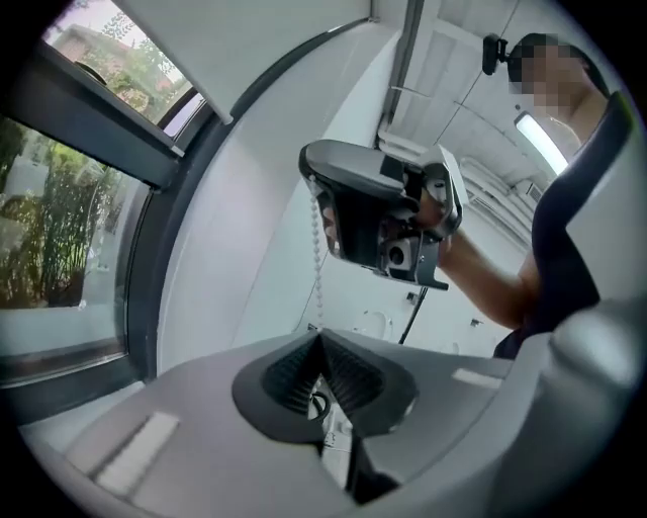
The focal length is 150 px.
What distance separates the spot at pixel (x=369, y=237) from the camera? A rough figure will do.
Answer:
The distance between the lens and the spot at pixel (x=369, y=237) is 15 centimetres.
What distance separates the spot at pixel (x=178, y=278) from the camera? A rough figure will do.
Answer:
The distance between the lens and the spot at pixel (x=178, y=278) is 25 centimetres.
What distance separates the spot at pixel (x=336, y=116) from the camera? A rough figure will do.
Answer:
The distance between the lens and the spot at pixel (x=336, y=116) is 24 centimetres.
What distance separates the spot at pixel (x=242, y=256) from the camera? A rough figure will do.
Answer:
The distance between the lens and the spot at pixel (x=242, y=256) is 23 centimetres.
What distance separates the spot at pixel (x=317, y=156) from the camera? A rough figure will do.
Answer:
The distance between the lens and the spot at pixel (x=317, y=156) is 9 centimetres.
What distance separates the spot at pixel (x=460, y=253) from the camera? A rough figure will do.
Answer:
The distance between the lens and the spot at pixel (x=460, y=253) is 13 centimetres.
